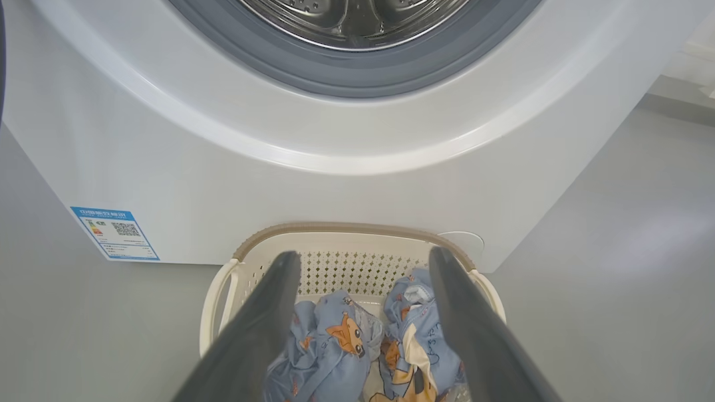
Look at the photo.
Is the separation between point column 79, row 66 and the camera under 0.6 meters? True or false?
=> True
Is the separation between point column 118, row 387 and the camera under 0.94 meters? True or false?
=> True
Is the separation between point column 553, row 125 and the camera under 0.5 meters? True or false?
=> True
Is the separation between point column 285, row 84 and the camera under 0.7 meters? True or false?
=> True
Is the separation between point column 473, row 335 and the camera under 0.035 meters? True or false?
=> False
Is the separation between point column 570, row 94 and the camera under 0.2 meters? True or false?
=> False
